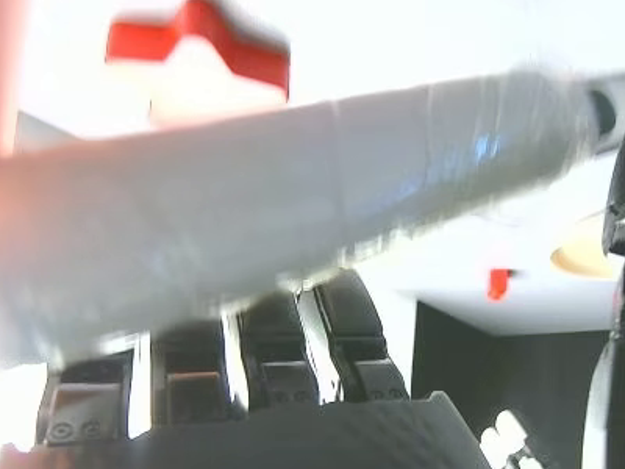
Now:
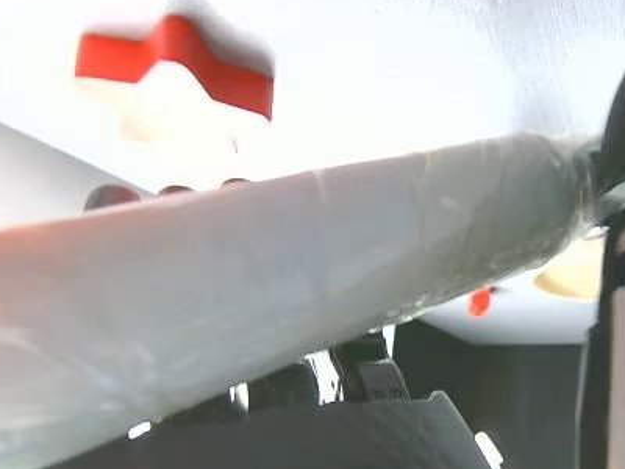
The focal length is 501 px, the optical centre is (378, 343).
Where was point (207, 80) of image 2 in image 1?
[228, 57]
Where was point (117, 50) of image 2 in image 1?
[144, 34]
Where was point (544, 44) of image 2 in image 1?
[545, 4]
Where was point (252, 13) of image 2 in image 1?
out of view
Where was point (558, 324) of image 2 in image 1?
[576, 310]
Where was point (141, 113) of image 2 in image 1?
[167, 93]
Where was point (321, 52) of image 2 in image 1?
[333, 25]
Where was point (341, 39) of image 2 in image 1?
[352, 11]
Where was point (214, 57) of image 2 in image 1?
[234, 38]
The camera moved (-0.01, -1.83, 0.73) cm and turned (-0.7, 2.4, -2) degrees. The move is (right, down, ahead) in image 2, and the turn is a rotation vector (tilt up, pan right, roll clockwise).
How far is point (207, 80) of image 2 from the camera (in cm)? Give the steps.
Match in image 1: (228, 57)
Lens distortion: too large to triangulate
Depth by eye ≈ 16.1 cm
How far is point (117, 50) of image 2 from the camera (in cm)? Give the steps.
Match in image 1: (144, 34)
Lens distortion: too large to triangulate
Depth by eye ≈ 16.0 cm
